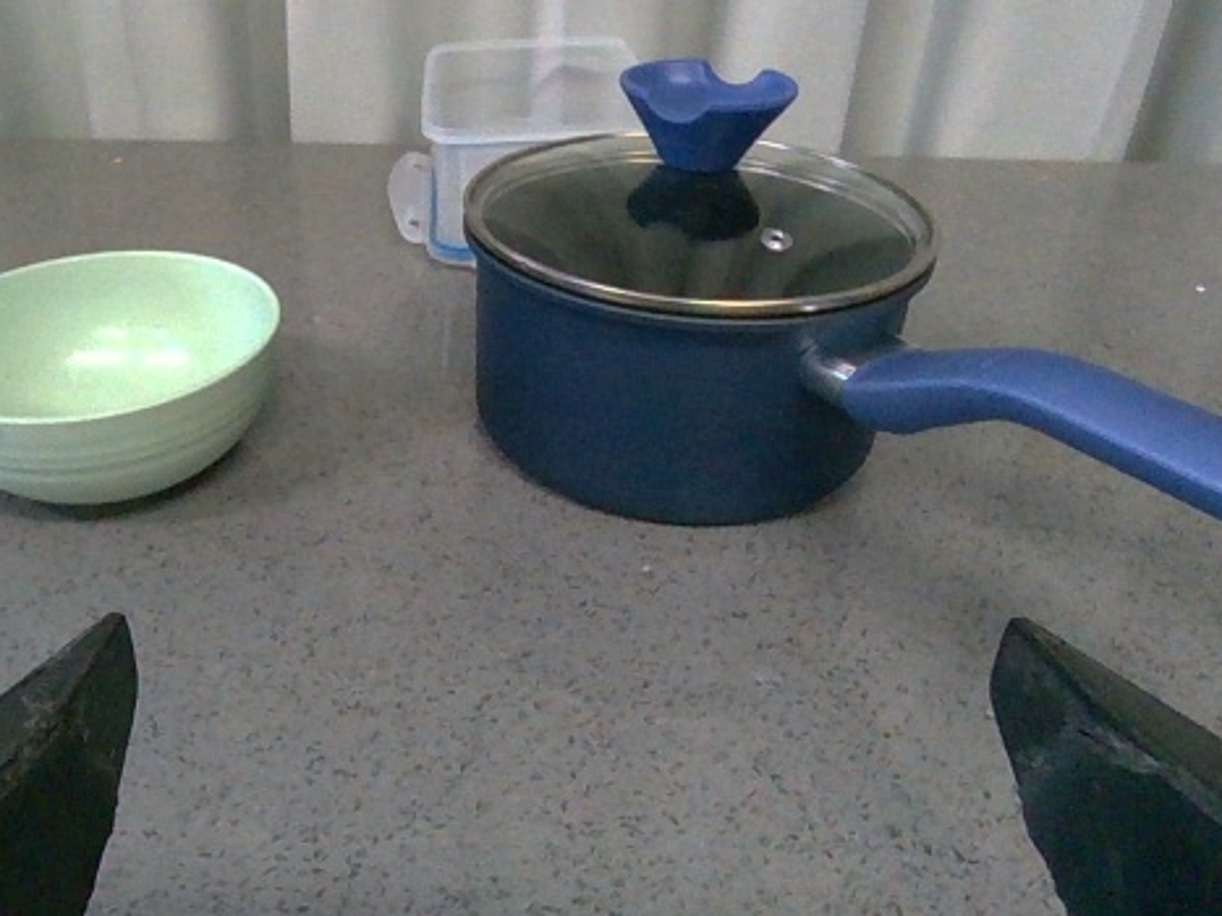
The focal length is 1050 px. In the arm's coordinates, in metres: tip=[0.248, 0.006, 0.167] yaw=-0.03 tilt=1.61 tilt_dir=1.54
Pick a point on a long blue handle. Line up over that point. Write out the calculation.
Long blue handle: at (1218, 464)
Going straight down, the gripper lands: below the image
Gap right in the image ~ 0.163 m
Gap up in the image ~ 0.125 m
Image right, in the arm's axes = (cos(yaw), sin(yaw)) = (cos(-0.03), sin(-0.03)) = (1.000, -0.030)
Image up, in the arm's axes = (-sin(yaw), cos(yaw)) = (0.030, 1.000)
Move = gap right * image right + gap up * image up = 0.163 * (1.000, -0.030) + 0.125 * (0.030, 1.000) = (0.167, 0.120) m
New position = tip + move = (0.248, 0.006) + (0.167, 0.120) = (0.415, 0.126) m
Distance to move = sqrt(0.167**2 + 0.120**2) = 0.206 m
Lined up before the move (within 0.02 m)? 0.206 >= 0.02, so no
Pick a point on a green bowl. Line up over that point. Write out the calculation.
Green bowl: at (87, 378)
Going straight down, the gripper lands: below the image
Gap right in the image ~ -0.166 m
Gap up in the image ~ 0.309 m
Image right, in the arm's axes = (cos(yaw), sin(yaw)) = (cos(-0.03), sin(-0.03)) = (1.000, -0.030)
Image up, in the arm's axes = (-sin(yaw), cos(yaw)) = (0.030, 1.000)
Move = gap right * image right + gap up * image up = -0.166 * (1.000, -0.030) + 0.309 * (0.030, 1.000) = (-0.157, 0.314) m
New position = tip + move = (0.248, 0.006) + (-0.157, 0.314) = (0.091, 0.320) m
Distance to move = sqrt((-0.157)**2 + 0.314**2) = 0.351 m
Lined up before the move (within 0.02 m)? 0.351 >= 0.02, so no
